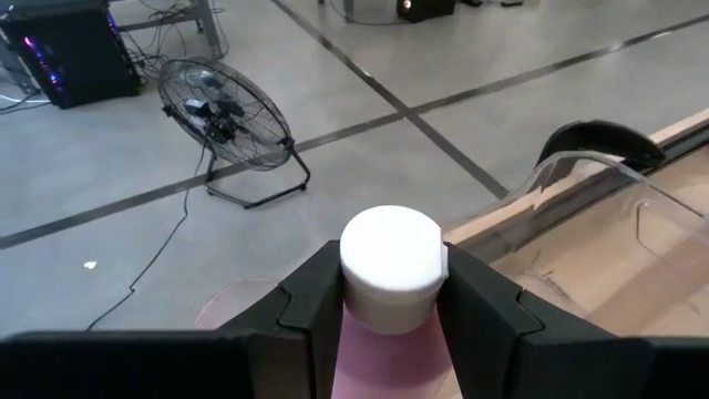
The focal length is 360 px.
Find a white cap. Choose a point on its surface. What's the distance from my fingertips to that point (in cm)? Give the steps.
Where the fingertips would meet: pixel (390, 265), depth: about 11.0 cm
White cap: pixel (392, 248), depth: about 8.6 cm
Forward = object depth - fingertip depth = 8.6 - 11.0 = -2.4 cm
Right of the fingertips: about -0.2 cm
Down from the fingertips: about -0.8 cm
Total distance = sqrt(forward^2 + right^2 + down^2) = sqrt((-2.4)^2 + (-0.2)^2 + (-0.8)^2) = 2.5 cm
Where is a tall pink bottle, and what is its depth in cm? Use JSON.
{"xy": [392, 356], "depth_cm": 9.3}
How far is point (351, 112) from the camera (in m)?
2.033
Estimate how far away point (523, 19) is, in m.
3.065
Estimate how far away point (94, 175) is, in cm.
164.2
